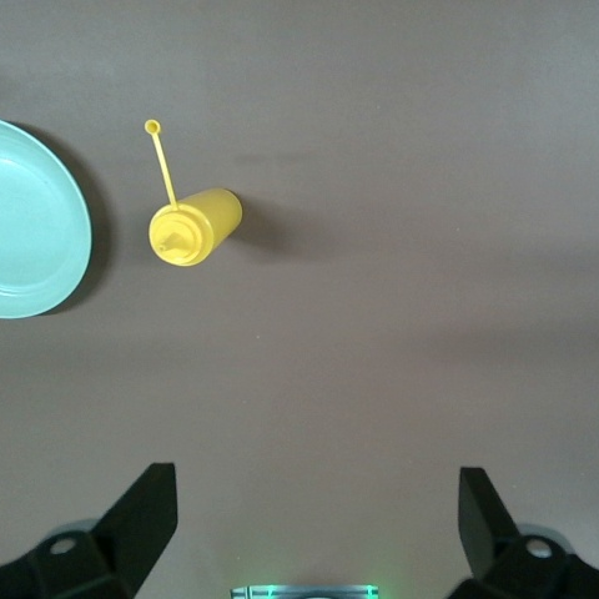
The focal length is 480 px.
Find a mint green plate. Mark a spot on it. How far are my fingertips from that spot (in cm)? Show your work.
Where the fingertips would meet: pixel (322, 477), depth ≈ 16.4 cm
Mint green plate: pixel (21, 237), depth ≈ 49.2 cm
Ahead = object depth - fingertip depth = 49.2 - 16.4 = 32.8 cm
Right of the fingertips ≈ -33.1 cm
Down from the fingertips ≈ -12.6 cm
Distance = √(ahead² + right² + down²) = √(32.8² + (-33.1)² + (-12.6)²) = 48.3 cm
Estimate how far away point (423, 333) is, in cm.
53.2
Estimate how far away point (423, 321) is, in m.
0.53
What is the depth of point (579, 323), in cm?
53.0
